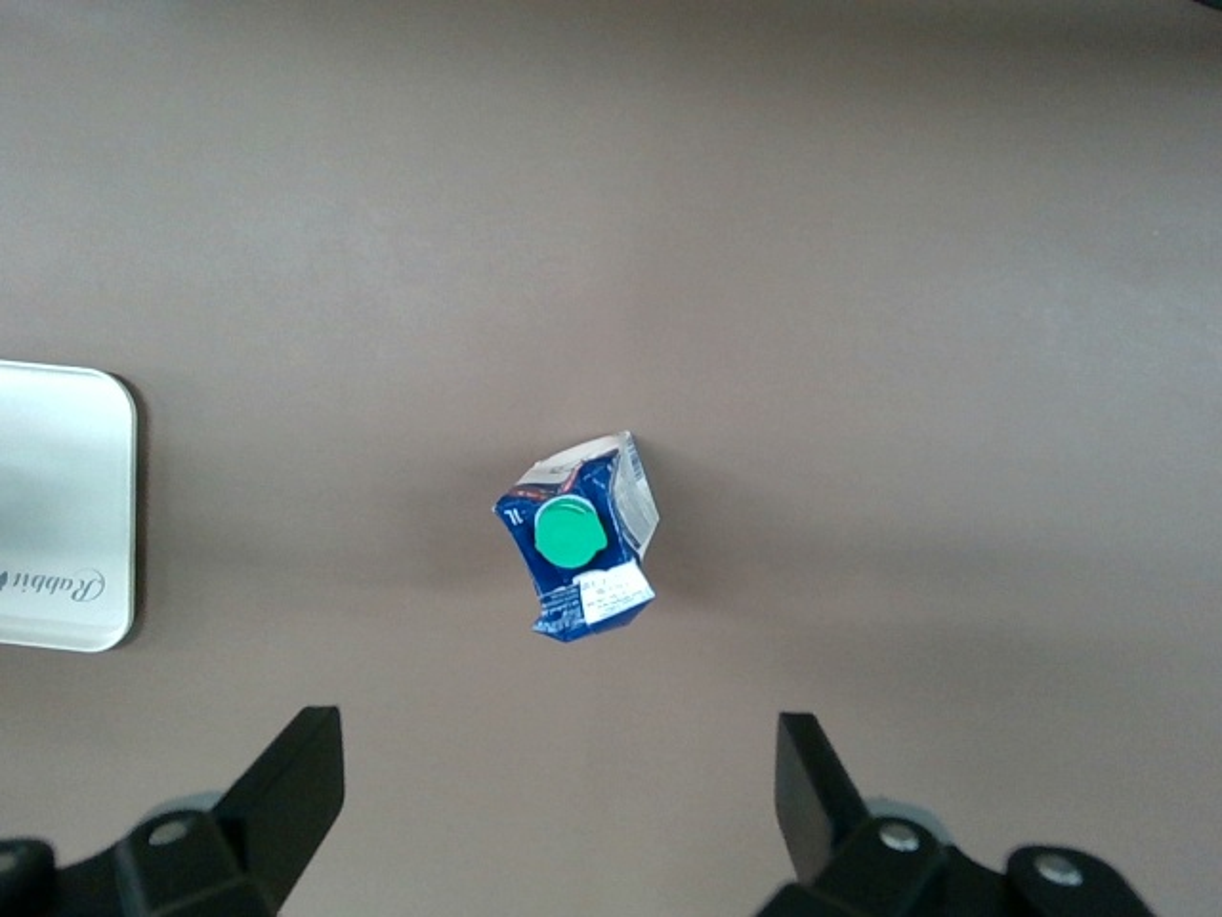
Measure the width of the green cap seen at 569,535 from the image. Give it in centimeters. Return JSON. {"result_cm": 3.4}
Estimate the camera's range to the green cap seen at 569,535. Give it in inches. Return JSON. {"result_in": 13.6}
